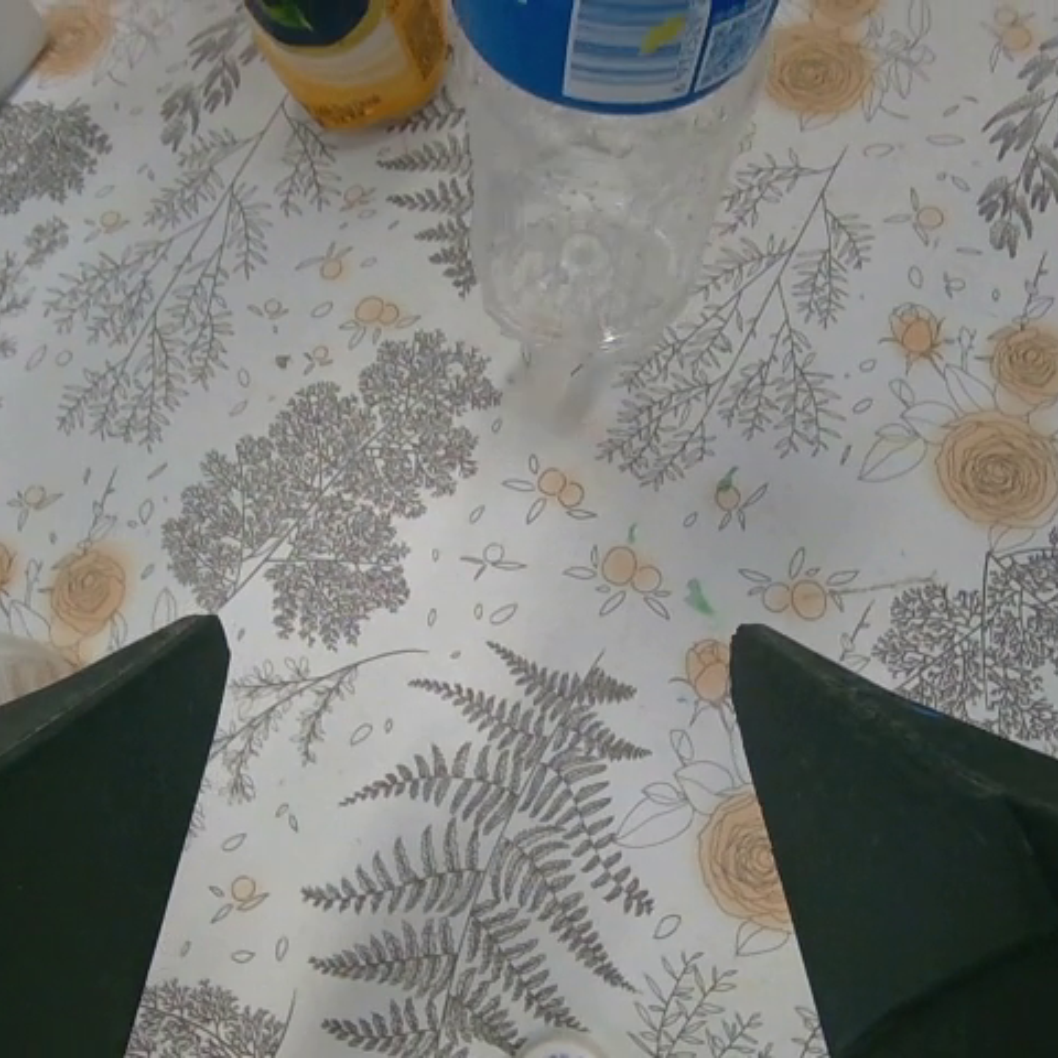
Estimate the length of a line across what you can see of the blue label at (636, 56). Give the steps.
Real span ≈ 5.1 cm
Opposite edges: (481, 56), (752, 56)
Span in the image = 752 − 481 = 271 px
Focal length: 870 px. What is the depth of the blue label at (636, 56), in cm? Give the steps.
Distance = focal length × real span ÷ span in the image = 870 × 5.1 ÷ 271 = 16.4 cm
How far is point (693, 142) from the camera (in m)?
0.178
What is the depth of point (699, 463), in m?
0.292
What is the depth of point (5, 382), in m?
0.326
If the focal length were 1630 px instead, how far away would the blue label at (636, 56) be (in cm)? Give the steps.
Distance = focal length × real span ÷ span in the image = 1630 × 5.1 ÷ 271 = 30.7 cm
